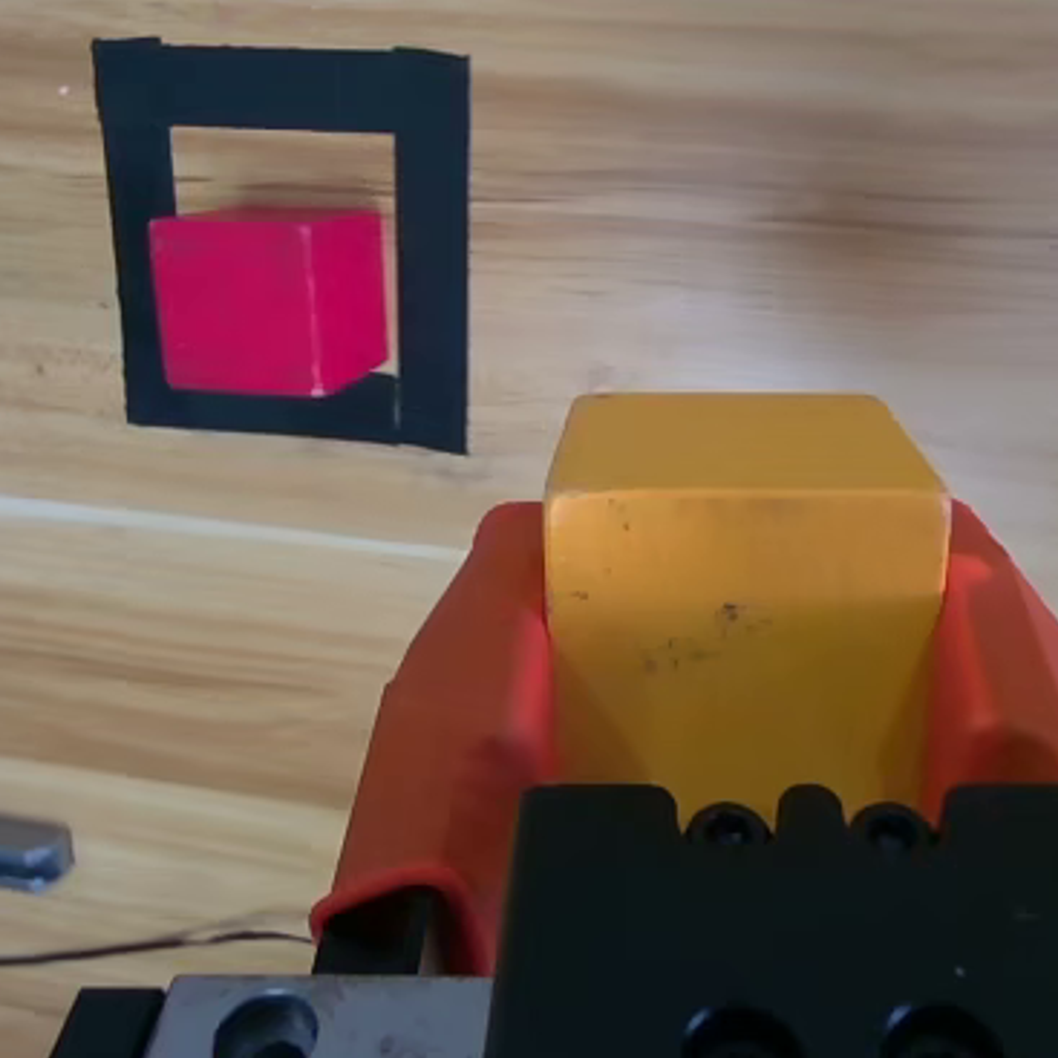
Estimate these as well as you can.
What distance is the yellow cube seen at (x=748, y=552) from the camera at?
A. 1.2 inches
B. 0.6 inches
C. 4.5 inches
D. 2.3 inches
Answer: C. 4.5 inches
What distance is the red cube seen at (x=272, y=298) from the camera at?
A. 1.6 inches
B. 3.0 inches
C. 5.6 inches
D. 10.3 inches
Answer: D. 10.3 inches
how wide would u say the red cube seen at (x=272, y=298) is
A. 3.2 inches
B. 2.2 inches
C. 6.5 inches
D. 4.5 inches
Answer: B. 2.2 inches
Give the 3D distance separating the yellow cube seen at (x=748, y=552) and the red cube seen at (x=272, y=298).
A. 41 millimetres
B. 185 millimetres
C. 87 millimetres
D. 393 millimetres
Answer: B. 185 millimetres
